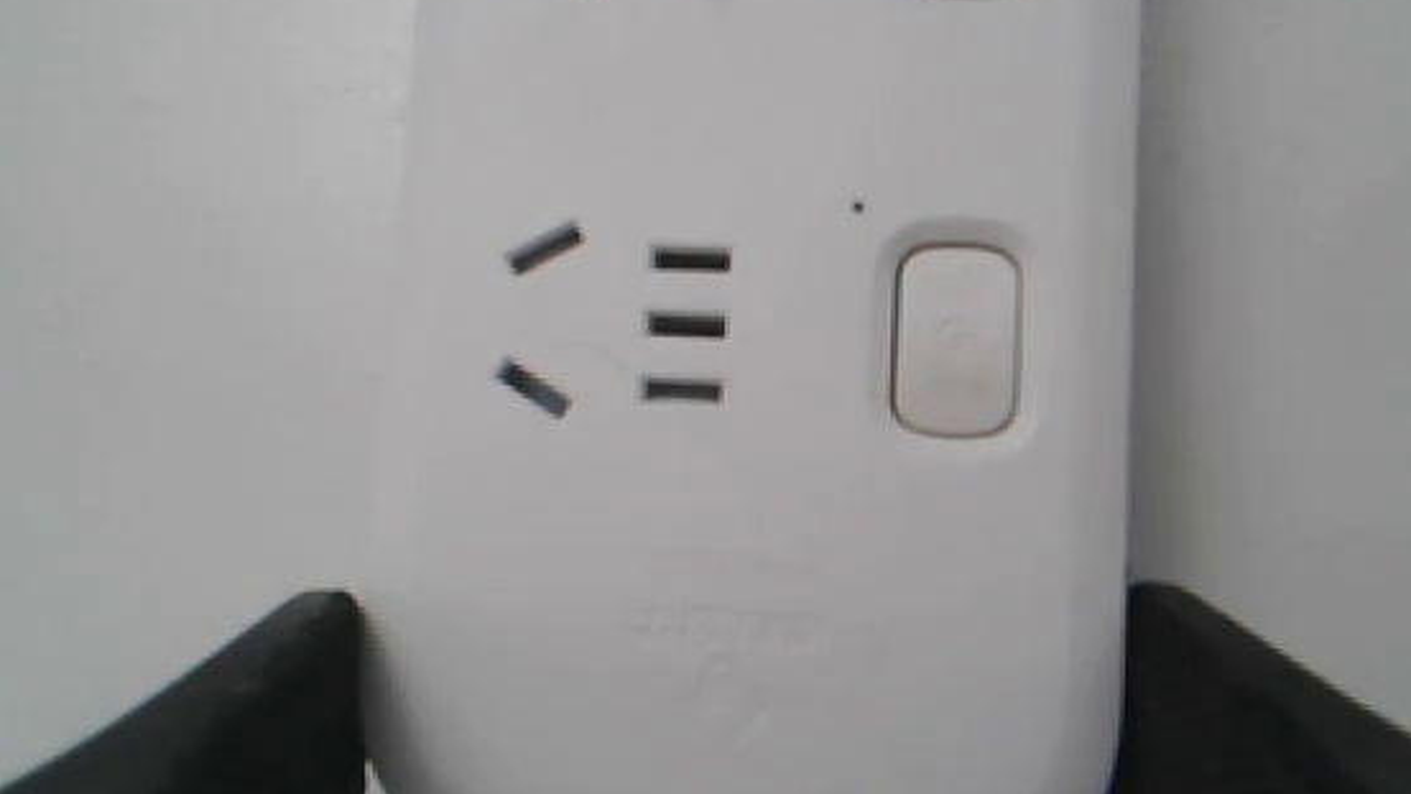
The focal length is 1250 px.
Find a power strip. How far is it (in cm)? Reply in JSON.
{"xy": [746, 585], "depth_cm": 11.1}
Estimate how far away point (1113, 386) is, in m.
0.112
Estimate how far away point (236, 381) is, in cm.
14.8
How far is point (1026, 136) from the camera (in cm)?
11.6
